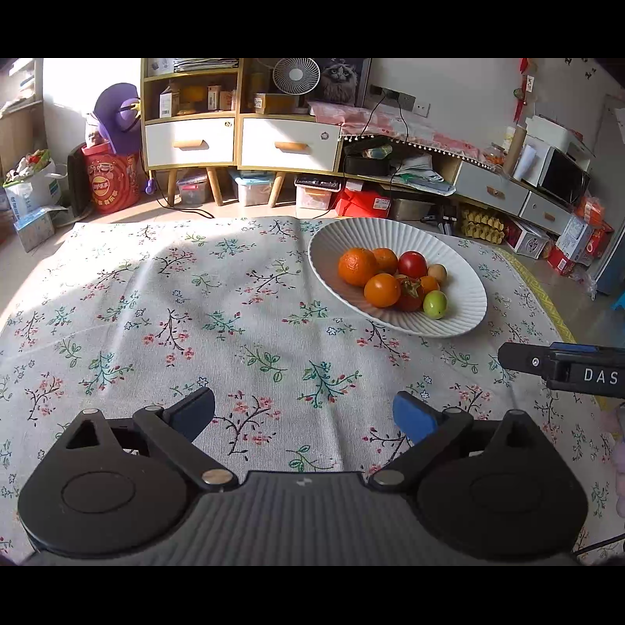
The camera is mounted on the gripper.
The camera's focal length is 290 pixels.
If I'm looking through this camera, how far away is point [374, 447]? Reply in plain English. I'd say 204 mm.
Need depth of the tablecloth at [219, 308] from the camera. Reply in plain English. 285 mm from the camera.
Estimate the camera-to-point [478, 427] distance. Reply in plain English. I'd estimate 81 mm.
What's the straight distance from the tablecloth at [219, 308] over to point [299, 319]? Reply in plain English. ~82 mm
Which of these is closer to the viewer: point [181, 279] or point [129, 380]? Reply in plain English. The nearer one is point [129, 380].
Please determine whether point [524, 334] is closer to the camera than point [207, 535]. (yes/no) No.
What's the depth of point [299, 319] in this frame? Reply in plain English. Approximately 277 mm.
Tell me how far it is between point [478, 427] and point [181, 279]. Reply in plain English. Around 306 mm.
